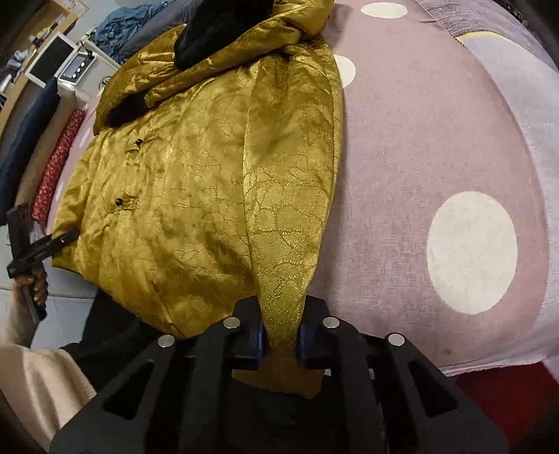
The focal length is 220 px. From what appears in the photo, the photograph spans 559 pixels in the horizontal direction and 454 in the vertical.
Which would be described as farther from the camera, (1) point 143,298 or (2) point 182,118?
(2) point 182,118

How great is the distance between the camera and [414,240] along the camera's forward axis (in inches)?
4.23

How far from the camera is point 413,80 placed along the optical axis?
0.417 ft

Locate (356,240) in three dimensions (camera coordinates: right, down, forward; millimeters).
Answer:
(47, 8, 123)

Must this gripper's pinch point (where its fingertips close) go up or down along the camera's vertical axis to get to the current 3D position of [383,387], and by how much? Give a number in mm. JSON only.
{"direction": "down", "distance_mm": 18}

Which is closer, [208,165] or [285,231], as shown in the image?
[285,231]

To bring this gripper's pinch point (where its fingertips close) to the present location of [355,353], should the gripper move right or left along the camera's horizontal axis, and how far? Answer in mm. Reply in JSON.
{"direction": "right", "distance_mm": 25}

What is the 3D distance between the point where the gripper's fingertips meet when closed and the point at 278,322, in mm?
43

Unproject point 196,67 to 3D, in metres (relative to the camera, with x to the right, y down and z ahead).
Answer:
(-0.098, -0.193, 0.193)

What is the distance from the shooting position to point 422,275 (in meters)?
0.101

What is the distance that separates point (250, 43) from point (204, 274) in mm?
214

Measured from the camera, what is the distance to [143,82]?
0.220 metres

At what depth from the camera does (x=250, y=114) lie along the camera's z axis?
139 mm

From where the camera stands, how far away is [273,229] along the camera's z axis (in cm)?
9.7

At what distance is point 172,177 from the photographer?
0.178 m

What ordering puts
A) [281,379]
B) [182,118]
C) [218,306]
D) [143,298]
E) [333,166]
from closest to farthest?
1. [281,379]
2. [333,166]
3. [218,306]
4. [143,298]
5. [182,118]

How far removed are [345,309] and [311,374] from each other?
4.5 cm

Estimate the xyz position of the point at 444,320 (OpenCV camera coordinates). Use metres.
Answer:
(0.097, 0.054, 0.089)

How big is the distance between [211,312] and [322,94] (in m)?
0.175

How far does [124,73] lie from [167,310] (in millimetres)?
371

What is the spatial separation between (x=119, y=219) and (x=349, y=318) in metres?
0.251

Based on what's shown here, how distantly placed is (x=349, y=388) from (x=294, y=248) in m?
0.062

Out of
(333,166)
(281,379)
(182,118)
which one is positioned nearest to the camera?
(281,379)

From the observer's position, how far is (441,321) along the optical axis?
9.0 centimetres

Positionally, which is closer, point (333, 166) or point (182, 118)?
point (333, 166)

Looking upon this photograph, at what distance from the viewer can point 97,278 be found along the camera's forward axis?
0.709ft

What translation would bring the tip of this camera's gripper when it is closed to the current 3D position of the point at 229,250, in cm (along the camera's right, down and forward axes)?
(-3.4, -2.1, 1.3)
